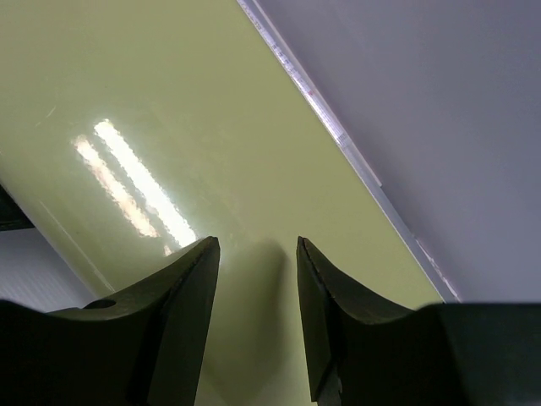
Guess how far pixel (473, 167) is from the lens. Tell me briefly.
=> Pixel (473, 167) sits 35.9 centimetres from the camera.
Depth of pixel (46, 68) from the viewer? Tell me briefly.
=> Pixel (46, 68) is at a depth of 13.7 centimetres.
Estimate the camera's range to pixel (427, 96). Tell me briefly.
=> Measured from the camera, pixel (427, 96) is 34.8 centimetres away.
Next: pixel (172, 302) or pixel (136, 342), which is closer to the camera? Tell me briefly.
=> Of pixel (172, 302) and pixel (136, 342), the shallower in depth is pixel (136, 342).
